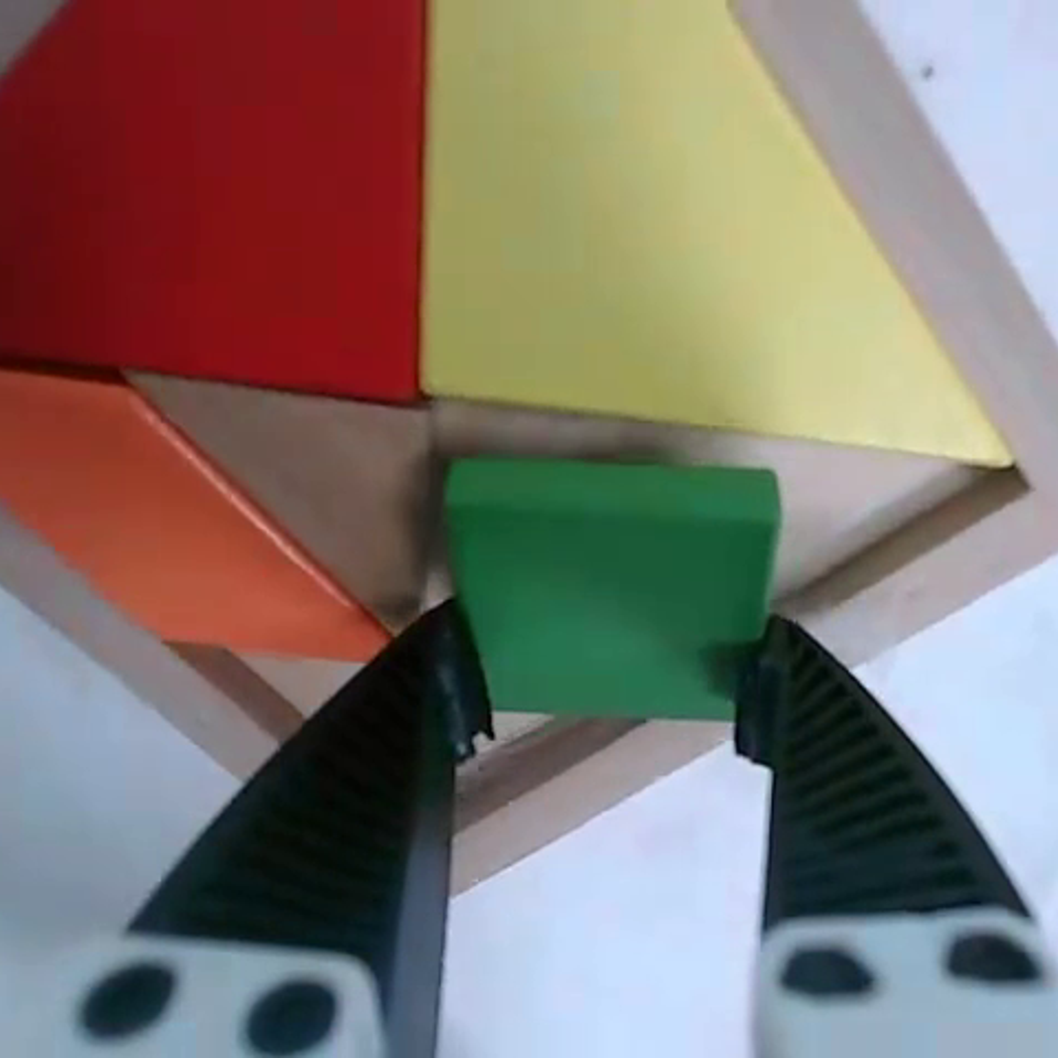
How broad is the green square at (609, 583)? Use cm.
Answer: The width across the green square at (609, 583) works out to 3.8 centimetres.
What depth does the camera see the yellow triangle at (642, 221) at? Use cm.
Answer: Relative to the camera, the yellow triangle at (642, 221) sits at a depth of 11.2 centimetres.
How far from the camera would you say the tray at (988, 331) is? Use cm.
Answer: The tray at (988, 331) sits 11.6 centimetres from the camera.
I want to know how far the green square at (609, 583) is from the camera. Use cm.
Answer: The camera is separated from the green square at (609, 583) by 12.0 centimetres.
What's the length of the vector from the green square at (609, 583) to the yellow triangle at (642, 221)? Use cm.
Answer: Measured in 3D, the distance from the green square at (609, 583) to the yellow triangle at (642, 221) is 4.2 centimetres.
